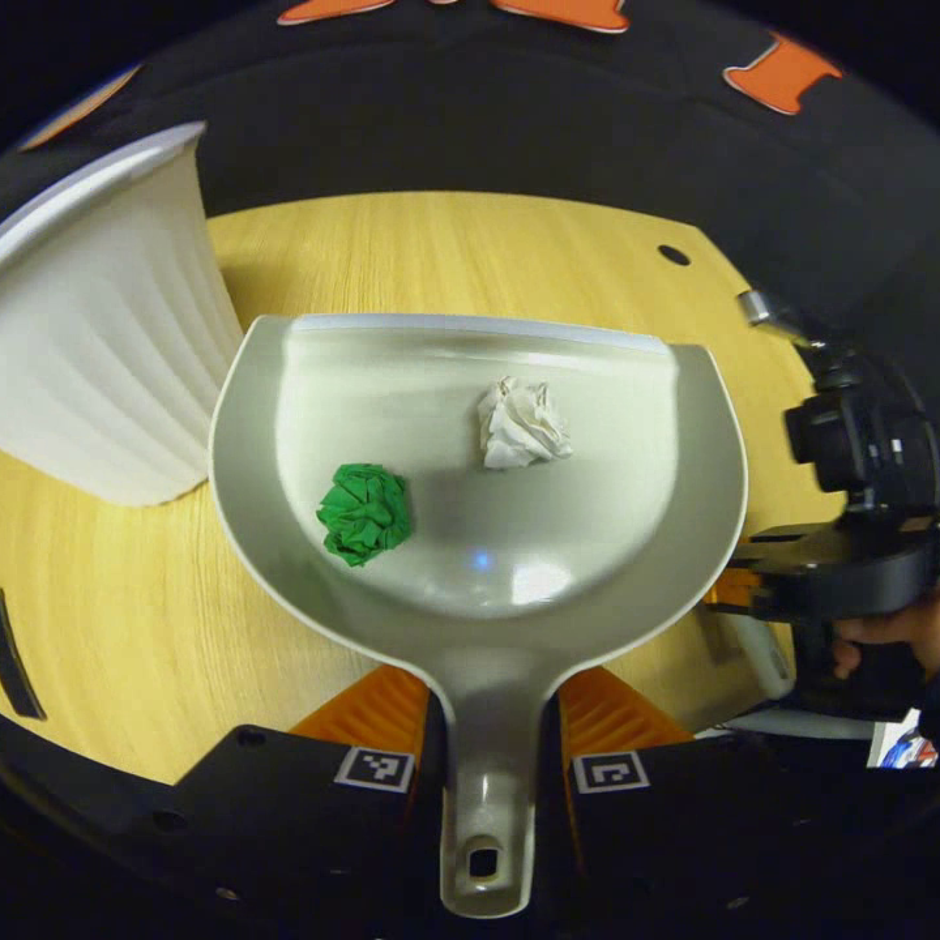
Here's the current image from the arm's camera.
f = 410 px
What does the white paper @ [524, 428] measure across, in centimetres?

3.2 cm

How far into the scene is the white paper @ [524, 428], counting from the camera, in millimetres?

163 mm

